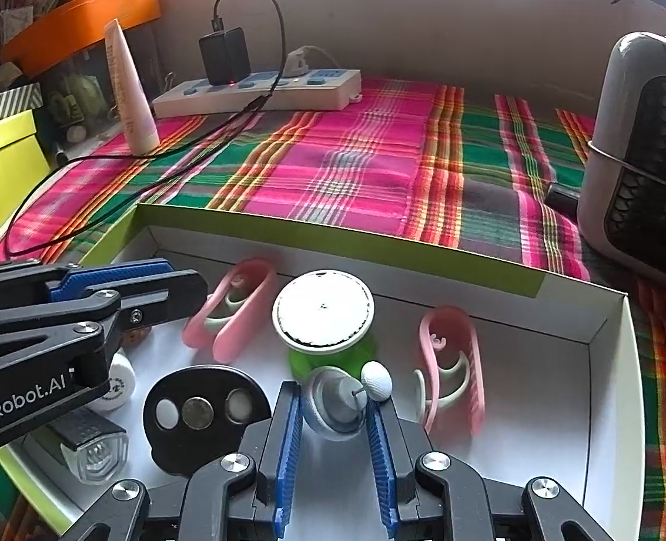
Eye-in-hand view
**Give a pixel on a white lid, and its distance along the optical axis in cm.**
(323, 313), 11.7 centimeters

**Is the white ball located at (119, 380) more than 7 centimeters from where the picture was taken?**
yes

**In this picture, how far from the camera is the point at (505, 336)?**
approx. 13.9 centimeters

